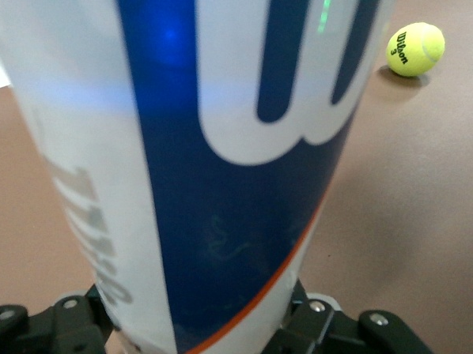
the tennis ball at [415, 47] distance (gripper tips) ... 43 centimeters
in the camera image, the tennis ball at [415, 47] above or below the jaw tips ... above
